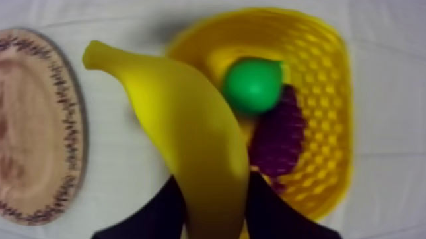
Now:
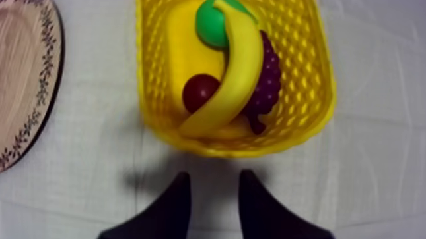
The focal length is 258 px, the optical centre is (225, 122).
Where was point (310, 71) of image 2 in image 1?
[333, 143]
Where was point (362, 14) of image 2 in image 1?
[391, 44]
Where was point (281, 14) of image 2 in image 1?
[313, 72]
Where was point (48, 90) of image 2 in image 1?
[77, 156]
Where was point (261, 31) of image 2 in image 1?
[286, 85]
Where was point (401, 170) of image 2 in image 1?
[407, 195]
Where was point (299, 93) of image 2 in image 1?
[322, 157]
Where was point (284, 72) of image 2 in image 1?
[310, 131]
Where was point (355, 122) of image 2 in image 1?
[370, 161]
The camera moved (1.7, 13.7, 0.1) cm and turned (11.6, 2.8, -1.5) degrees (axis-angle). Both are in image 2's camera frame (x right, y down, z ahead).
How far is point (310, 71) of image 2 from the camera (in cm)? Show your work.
Match in image 1: (333, 143)
Lens distortion: too large to triangulate
Depth ≈ 26.3 cm
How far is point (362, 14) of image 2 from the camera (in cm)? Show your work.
Match in image 1: (391, 44)
Lens distortion: too large to triangulate
Depth ≈ 36.3 cm
